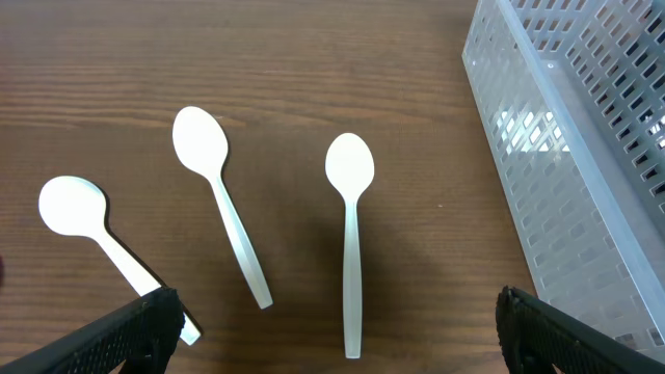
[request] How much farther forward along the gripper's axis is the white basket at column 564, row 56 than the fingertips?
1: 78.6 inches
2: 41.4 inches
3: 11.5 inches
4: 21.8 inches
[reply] 3
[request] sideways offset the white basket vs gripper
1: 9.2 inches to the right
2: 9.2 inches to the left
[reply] 1
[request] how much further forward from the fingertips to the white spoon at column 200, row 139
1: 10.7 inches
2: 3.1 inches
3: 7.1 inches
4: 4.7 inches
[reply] 3
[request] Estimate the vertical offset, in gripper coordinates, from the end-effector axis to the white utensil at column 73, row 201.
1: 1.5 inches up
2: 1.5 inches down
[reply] 2
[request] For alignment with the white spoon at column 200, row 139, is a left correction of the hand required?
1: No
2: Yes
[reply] 2
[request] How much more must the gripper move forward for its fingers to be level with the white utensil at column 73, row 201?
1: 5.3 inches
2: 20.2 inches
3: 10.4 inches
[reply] 1
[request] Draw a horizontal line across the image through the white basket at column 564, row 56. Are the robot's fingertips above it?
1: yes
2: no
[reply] 2
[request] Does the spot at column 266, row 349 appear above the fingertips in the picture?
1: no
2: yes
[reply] 1
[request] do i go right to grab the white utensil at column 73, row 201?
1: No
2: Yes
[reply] 1
